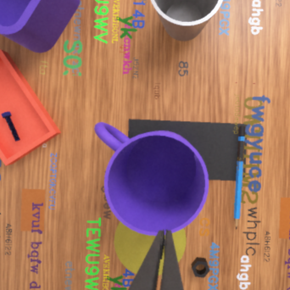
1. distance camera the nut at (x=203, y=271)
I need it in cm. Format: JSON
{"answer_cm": 32.2}
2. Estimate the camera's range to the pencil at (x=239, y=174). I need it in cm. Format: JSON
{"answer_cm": 30.7}
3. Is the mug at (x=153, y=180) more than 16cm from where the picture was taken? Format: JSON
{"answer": true}
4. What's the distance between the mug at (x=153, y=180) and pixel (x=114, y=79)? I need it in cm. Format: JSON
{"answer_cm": 13.2}
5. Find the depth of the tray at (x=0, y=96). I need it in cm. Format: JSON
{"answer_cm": 33.8}
